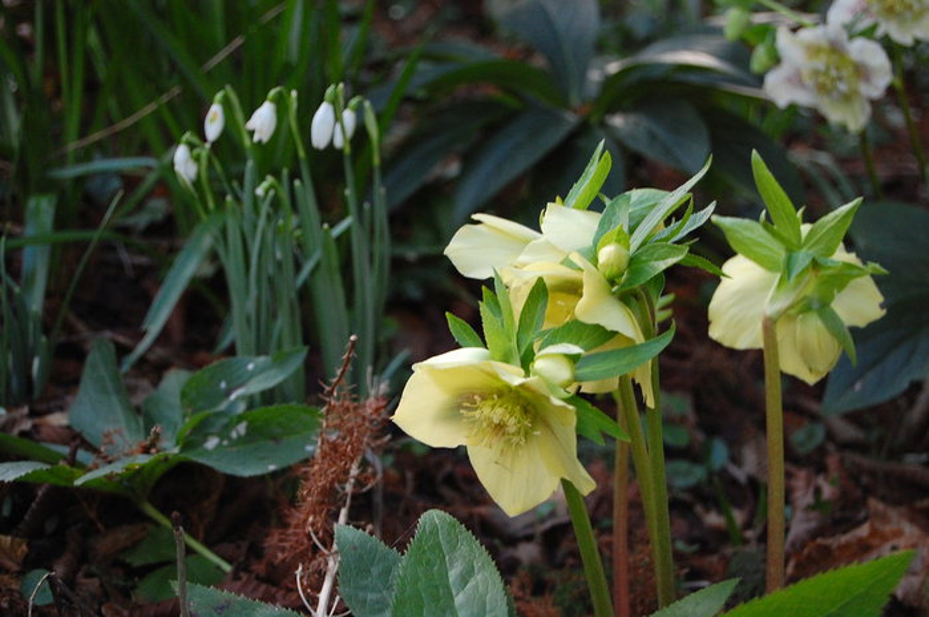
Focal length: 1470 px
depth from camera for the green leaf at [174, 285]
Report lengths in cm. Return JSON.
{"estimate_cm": 66.6}
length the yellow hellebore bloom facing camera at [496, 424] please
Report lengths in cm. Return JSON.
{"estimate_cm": 6.3}
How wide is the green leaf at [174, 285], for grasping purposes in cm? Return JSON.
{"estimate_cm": 1.0}
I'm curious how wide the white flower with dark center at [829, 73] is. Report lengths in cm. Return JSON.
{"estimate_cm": 5.1}
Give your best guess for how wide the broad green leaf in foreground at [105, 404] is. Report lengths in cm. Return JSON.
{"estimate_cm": 2.5}
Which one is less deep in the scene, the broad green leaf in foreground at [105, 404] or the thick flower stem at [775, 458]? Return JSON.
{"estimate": "thick flower stem"}
